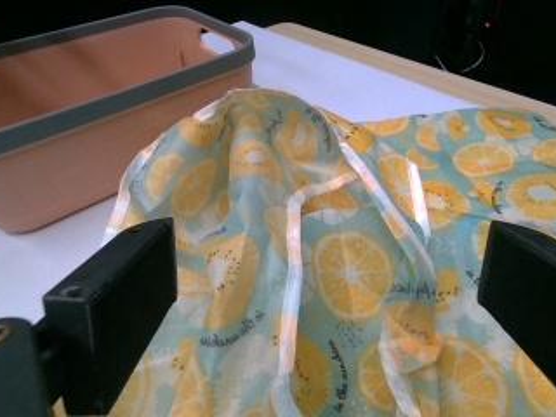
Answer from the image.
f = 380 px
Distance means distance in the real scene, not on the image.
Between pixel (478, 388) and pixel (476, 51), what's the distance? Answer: 165.6cm.
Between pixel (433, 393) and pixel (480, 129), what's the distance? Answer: 25.2cm.
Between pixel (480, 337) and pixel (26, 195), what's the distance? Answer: 32.1cm.
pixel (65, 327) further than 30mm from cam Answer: Yes.
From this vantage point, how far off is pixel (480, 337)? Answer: 20.6cm.
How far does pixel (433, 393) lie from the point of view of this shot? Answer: 18.3cm.
